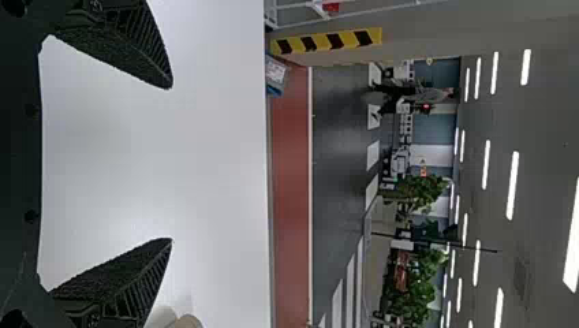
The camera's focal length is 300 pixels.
Point x=303, y=233: less than 1 m from camera?
[A] Yes
[B] No
B

Is point x=452, y=119 more than 20 m from where the picture was taken?
[A] Yes
[B] No
B

What's the 3D distance point x=142, y=182 to point x=515, y=297?
[A] 11.59 m
[B] 20.53 m
[C] 6.54 m
C

distance point x=452, y=119 and point x=575, y=176
[A] 7.58 m
[B] 18.08 m
[C] 11.71 m
C

Is the gap between the camera and point x=505, y=101 smaller than 8 m?
[A] Yes
[B] No
A

How far off is point x=99, y=119 from point x=303, y=233?
[A] 0.82 m
[B] 1.28 m
[C] 3.11 m
[D] 1.99 m
C

